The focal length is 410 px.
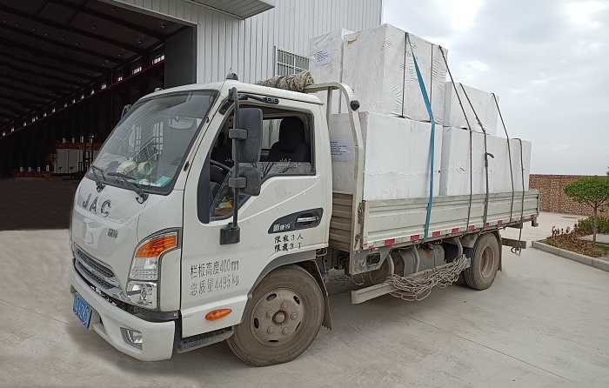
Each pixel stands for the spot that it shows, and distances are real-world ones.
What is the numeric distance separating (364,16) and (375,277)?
951 cm

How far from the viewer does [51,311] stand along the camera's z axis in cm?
441

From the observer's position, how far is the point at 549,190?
20.1 m

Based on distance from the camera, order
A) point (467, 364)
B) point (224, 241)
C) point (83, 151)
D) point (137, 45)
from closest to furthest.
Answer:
point (224, 241)
point (467, 364)
point (137, 45)
point (83, 151)

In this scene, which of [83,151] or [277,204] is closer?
[277,204]

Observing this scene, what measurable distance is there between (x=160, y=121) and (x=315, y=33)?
813cm

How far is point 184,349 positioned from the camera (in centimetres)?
288

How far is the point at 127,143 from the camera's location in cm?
346

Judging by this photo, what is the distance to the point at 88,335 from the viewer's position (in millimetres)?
3879

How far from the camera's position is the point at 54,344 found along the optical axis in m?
3.69

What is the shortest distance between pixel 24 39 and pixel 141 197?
53.3 ft

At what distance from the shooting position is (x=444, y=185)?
4.91 m

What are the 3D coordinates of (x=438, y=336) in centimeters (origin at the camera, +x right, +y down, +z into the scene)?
(142, 151, 439)

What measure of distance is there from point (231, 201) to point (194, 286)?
0.67 meters

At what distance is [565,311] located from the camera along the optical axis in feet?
17.9

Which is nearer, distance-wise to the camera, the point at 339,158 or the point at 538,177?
the point at 339,158

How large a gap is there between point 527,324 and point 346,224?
9.15ft

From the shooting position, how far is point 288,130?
3.89 meters

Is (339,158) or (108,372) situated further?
(339,158)

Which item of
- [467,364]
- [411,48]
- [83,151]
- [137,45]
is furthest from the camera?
[83,151]

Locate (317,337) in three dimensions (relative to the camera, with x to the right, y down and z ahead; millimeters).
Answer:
(135, 1443, 4156)

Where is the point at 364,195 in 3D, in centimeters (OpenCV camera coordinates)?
(55, 1, 386)

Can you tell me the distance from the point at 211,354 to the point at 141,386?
2.27 ft
